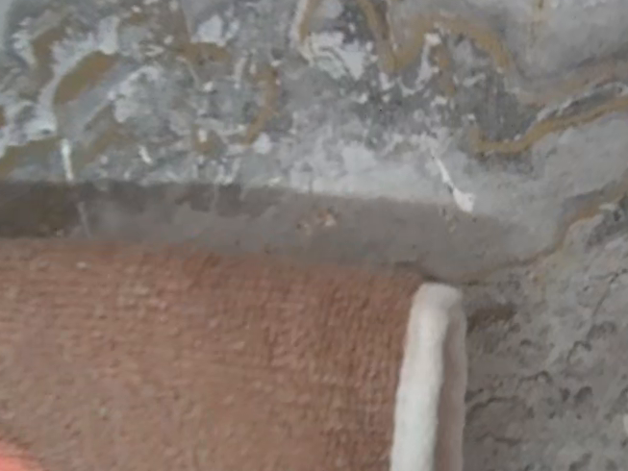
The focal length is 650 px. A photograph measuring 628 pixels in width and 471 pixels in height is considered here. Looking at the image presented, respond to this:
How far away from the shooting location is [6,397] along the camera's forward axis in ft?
0.434

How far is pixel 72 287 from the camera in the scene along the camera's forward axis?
12.3 centimetres

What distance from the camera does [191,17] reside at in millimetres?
128

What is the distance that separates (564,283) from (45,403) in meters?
0.091

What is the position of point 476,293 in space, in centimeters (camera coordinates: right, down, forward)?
(2.7, 0.9, 10.7)

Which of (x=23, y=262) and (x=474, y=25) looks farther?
(x=23, y=262)

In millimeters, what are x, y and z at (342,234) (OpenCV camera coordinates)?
(6, 0, 117)

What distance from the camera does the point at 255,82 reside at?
123 mm

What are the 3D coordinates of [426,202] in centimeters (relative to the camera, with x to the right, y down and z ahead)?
(1.9, -0.5, 11.0)

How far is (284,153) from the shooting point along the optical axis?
12.1 cm

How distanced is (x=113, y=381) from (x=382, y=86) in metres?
0.064

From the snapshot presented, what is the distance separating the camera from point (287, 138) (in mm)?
121

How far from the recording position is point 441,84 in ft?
0.357

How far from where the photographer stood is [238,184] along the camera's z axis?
125 millimetres

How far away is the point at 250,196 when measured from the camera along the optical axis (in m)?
0.124

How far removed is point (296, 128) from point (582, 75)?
5.0 centimetres

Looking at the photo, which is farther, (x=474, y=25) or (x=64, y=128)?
(x=64, y=128)

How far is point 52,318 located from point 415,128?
67 millimetres

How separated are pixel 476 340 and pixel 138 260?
5.7 cm

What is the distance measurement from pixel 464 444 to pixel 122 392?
0.058 meters
